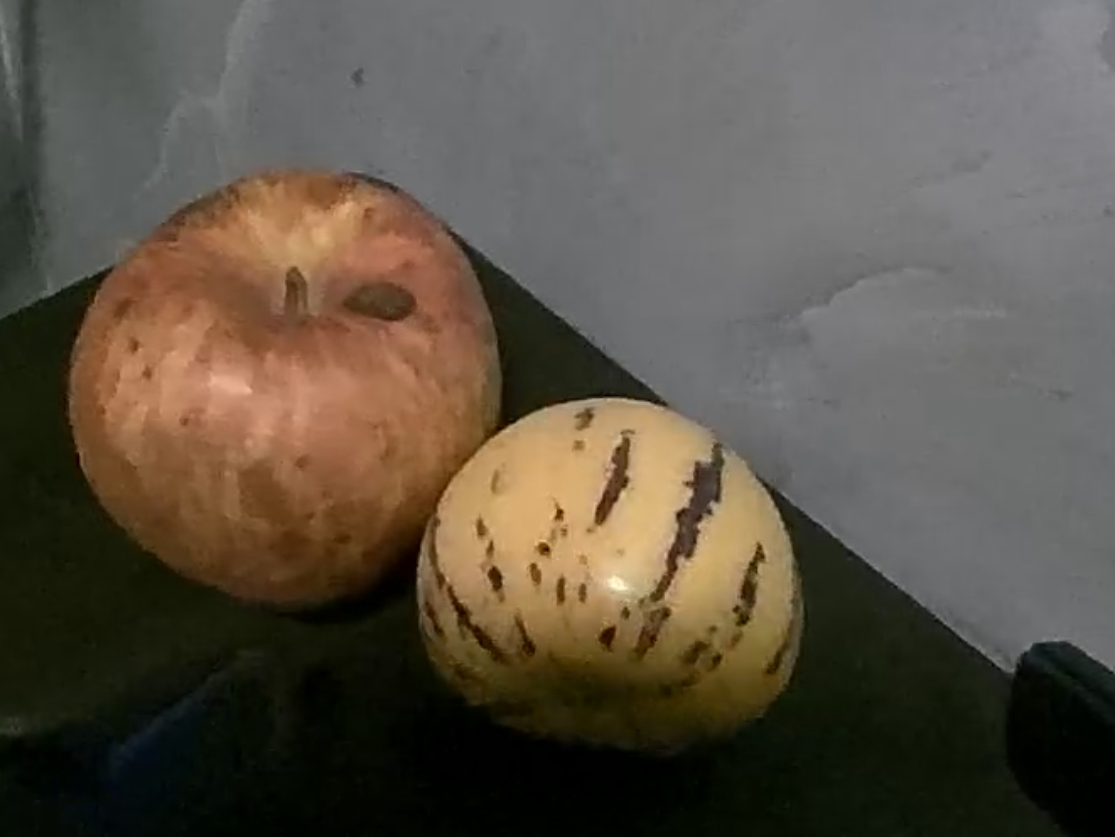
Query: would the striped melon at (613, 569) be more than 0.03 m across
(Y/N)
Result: Y.
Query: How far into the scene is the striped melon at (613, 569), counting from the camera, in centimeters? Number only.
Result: 15.5
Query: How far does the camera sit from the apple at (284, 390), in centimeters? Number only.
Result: 16.2
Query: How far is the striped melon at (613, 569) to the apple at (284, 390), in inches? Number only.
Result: 2.0
